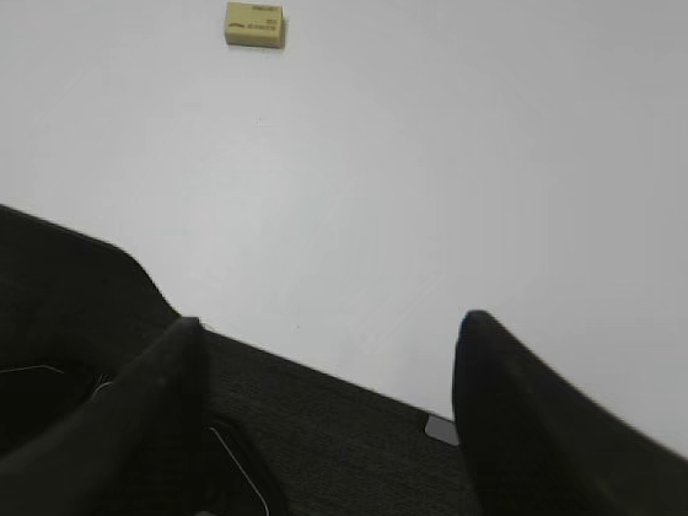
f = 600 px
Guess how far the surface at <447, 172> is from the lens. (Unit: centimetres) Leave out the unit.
32.8
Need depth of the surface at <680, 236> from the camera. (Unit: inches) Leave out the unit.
12.7
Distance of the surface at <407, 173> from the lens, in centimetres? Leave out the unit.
32.7
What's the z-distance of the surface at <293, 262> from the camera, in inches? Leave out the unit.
12.3
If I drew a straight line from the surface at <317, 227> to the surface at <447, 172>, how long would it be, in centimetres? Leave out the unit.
7.8
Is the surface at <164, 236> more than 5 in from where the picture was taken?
yes
